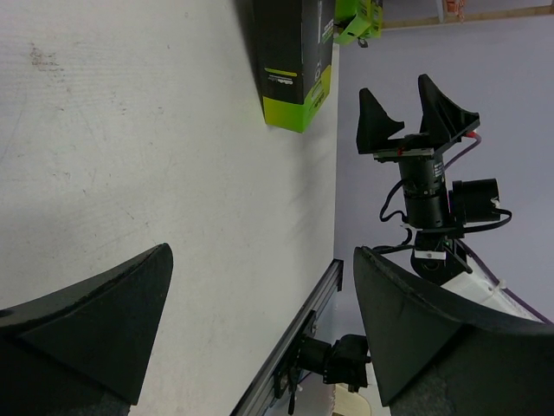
Find the depth of the surface at (400, 323).
=> 3.7 in
Find the depth of the surface at (434, 199).
=> 17.7 in
Find the depth of the surface at (130, 322).
=> 4.2 in
Find the depth of the surface at (196, 158).
=> 13.1 in
Find the depth of the surface at (293, 235).
=> 23.4 in
